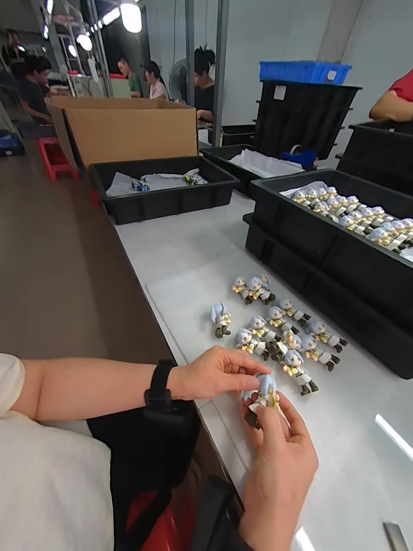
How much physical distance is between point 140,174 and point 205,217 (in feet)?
1.09

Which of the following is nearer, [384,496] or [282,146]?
[384,496]

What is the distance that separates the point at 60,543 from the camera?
0.17m

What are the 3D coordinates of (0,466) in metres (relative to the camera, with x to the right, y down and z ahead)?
(-0.162, 0.151, 0.156)

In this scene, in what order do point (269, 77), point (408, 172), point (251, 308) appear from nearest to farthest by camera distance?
1. point (251, 308)
2. point (408, 172)
3. point (269, 77)

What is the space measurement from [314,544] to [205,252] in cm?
48.8

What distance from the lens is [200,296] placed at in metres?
0.43

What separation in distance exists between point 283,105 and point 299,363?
3.947ft

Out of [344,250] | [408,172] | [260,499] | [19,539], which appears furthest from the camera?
[408,172]

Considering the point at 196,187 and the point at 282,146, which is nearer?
the point at 196,187

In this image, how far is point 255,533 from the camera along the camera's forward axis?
0.17 m

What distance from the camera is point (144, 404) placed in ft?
0.91

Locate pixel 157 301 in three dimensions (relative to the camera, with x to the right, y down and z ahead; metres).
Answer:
(-0.104, 0.056, 0.419)

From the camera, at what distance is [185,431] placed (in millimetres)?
520

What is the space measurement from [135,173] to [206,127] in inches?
58.69

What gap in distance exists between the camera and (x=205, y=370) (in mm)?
261

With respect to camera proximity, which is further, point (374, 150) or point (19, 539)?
point (374, 150)

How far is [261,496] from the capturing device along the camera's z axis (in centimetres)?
18.4

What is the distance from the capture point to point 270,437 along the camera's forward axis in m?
0.21

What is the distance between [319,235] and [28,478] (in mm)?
469

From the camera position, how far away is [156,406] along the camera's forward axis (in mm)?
266

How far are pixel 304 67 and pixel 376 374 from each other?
1.19 metres

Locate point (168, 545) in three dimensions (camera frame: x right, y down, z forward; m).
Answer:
(-0.075, 0.535, 0.392)
